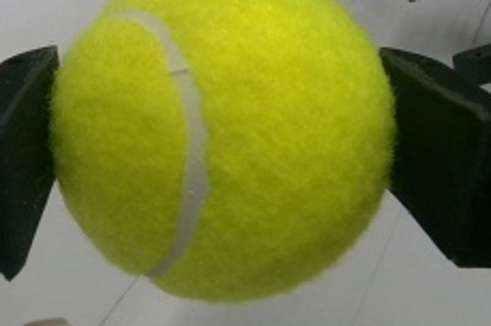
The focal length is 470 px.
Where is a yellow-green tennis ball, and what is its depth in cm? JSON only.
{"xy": [221, 119], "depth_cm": 8.1}
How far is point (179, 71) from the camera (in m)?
0.082
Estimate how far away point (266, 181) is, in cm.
8.2
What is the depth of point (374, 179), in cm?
9.2
